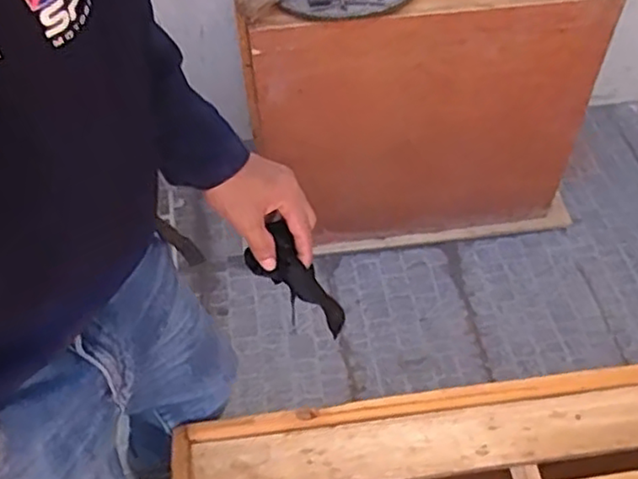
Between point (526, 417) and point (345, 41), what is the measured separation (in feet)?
2.270

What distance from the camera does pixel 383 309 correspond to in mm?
1509

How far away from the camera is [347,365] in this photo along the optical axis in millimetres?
1418

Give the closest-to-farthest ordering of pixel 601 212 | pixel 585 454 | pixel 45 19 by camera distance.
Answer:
pixel 45 19
pixel 585 454
pixel 601 212

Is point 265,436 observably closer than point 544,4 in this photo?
Yes

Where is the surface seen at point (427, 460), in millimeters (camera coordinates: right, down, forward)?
(150, 303, 898)

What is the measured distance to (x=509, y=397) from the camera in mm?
936

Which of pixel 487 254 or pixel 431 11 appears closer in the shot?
pixel 431 11

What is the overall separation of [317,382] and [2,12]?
1.184 meters

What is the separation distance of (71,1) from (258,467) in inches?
28.37

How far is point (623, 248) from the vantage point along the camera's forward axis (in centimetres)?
158.9

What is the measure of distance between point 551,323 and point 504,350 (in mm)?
135

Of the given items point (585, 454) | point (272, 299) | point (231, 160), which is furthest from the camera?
point (272, 299)

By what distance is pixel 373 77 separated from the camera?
4.133 ft

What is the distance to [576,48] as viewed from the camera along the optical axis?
4.153 ft

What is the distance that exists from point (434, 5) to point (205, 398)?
749 mm

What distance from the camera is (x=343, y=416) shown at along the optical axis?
92.8cm

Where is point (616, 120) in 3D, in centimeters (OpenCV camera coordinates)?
(84.2, -33.6, 186.7)

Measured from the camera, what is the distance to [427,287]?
1535 millimetres

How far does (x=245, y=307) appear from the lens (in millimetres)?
1521

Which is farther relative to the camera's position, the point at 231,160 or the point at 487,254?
the point at 487,254

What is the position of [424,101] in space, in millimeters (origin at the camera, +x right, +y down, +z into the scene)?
(211, -273, 1332)

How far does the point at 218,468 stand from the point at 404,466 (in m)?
0.252
